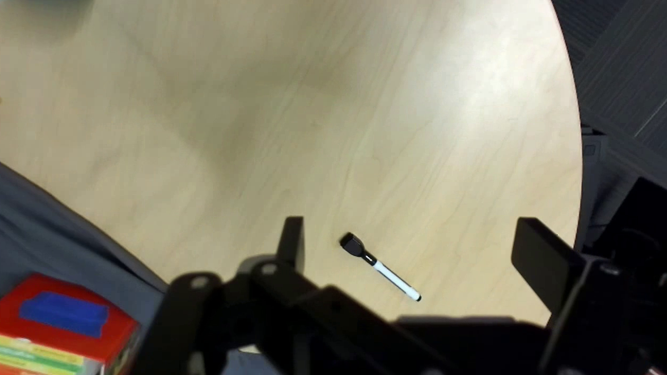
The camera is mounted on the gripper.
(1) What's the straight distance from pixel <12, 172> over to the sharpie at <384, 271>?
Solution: roughly 42.1 centimetres
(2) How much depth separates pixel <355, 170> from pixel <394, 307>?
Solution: roughly 6.9 centimetres
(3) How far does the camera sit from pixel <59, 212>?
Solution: roughly 42.6 centimetres
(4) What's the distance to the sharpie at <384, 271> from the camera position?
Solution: roughly 45.5 centimetres
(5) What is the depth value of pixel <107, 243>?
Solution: roughly 44.0 centimetres
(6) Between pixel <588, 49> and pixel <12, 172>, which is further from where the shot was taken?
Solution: pixel <588, 49>
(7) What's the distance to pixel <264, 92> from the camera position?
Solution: roughly 38.5 centimetres
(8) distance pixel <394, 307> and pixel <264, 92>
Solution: roughly 30.0 centimetres
